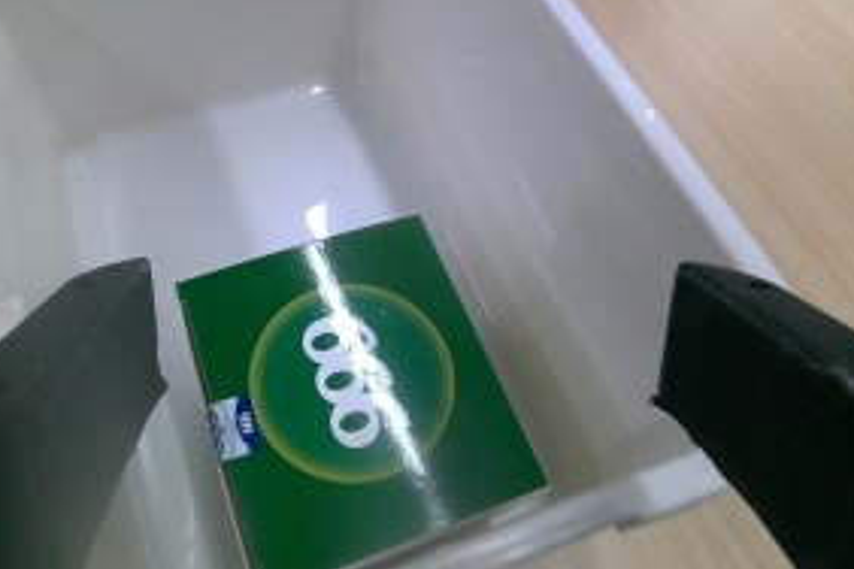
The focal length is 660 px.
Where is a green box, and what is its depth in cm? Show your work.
Pixel: (370, 440)
Endpoints: (292, 251), (404, 545)
Apparent size = sqrt((404 - 292)^2 + (545 - 251)^2) = 315 px
Actual size ≈ 8.3 cm
Distance from the camera = focal length * actual size / apparent size = 660 * 8.3 / 315 = 17.4 cm
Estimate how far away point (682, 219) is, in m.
0.154
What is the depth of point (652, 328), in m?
0.174
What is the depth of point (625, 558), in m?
0.221
